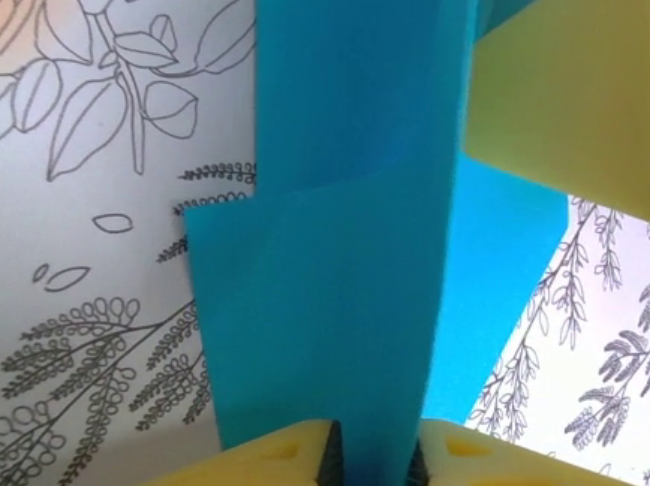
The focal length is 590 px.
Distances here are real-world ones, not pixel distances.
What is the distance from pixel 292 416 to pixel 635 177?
0.066m

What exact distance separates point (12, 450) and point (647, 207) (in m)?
0.086

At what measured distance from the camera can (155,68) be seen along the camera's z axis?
0.308 feet

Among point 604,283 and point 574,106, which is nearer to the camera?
point 574,106

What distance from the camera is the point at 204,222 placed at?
3.77 inches

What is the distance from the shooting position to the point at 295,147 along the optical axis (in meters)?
0.106

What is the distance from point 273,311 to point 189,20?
51 mm

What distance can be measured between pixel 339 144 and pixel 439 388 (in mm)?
58

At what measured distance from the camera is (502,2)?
141mm

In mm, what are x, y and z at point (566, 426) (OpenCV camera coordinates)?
(65, 49, 153)

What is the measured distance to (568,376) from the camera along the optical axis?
154 mm

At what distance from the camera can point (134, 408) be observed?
90 mm

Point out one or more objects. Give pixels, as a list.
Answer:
- folded turquoise sheet (343,171)

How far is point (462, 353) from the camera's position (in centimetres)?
13.1

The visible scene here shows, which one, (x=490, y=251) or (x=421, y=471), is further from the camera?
(x=490, y=251)

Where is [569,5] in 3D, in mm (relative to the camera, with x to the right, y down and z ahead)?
(29, -28, 67)

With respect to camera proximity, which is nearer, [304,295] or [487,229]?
[304,295]

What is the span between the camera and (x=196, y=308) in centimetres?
9.6
